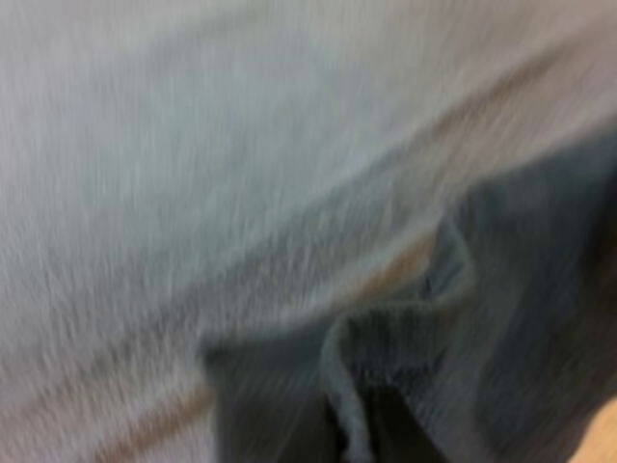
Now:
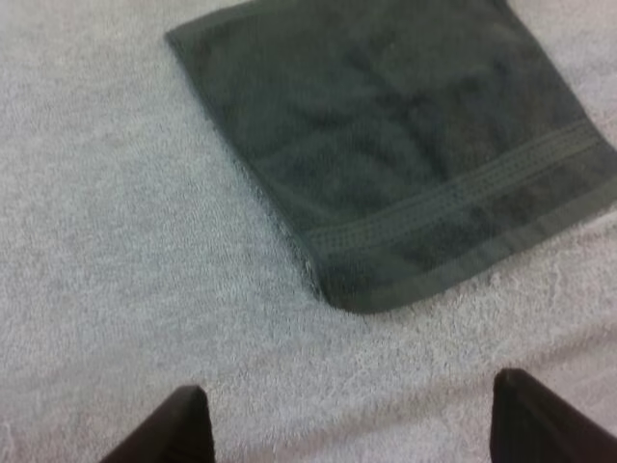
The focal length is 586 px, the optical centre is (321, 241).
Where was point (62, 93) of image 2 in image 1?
out of view
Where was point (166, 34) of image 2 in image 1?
out of view
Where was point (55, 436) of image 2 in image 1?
out of view
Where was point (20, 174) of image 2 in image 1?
out of view
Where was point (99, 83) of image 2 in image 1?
out of view
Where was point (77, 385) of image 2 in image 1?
out of view
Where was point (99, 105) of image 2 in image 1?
out of view
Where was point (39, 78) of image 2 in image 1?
out of view
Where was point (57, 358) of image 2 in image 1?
out of view
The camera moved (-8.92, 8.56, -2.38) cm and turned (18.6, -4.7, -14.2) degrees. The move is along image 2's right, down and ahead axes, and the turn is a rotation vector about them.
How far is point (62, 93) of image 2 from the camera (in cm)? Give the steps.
In image 1: out of view, so can't triangulate
Depth by eye ≈ 33.2 cm
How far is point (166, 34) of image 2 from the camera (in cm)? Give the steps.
In image 1: out of view, so can't triangulate
Depth by eye ≈ 35.8 cm
